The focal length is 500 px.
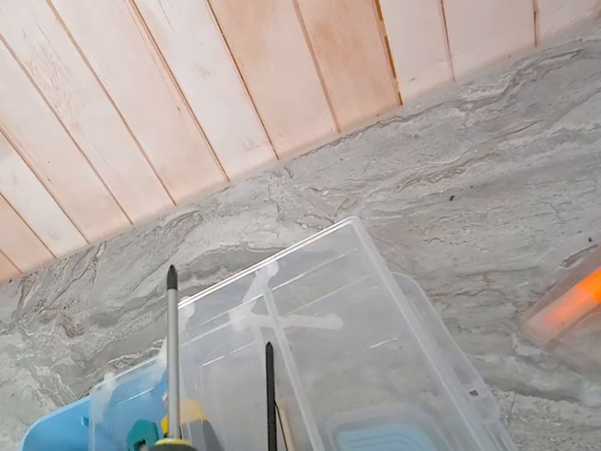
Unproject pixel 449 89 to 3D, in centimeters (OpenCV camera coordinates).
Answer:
(13.2, -12.0, 56.9)

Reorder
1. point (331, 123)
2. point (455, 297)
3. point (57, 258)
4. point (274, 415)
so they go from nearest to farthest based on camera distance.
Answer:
point (274, 415) < point (455, 297) < point (331, 123) < point (57, 258)

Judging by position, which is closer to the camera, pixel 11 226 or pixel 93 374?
pixel 93 374

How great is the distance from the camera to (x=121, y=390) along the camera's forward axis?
33.2cm

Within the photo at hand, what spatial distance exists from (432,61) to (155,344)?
0.39 meters

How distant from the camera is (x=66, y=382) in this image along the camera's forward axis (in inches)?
18.63

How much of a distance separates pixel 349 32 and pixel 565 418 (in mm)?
375

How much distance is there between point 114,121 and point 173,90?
0.262 ft

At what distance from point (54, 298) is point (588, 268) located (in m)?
0.53

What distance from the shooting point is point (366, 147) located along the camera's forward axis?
547mm

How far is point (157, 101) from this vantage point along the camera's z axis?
562 mm

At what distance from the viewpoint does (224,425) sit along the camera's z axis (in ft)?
0.93

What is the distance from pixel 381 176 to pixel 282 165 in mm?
114

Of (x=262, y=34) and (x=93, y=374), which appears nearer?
(x=93, y=374)

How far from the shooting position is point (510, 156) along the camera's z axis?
47.5cm

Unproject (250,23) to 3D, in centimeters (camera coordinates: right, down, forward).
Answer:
(-5.6, -18.8, 53.1)

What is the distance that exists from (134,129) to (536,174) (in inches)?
15.51

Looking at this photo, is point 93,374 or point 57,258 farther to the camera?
point 57,258

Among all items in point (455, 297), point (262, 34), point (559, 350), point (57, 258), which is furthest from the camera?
point (57, 258)

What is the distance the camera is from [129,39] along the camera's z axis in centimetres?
52.0

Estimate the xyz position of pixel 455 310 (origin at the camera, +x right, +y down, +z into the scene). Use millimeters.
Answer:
(103, 59, 396)

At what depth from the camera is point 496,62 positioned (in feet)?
1.86

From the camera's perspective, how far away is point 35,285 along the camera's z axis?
61.4 cm
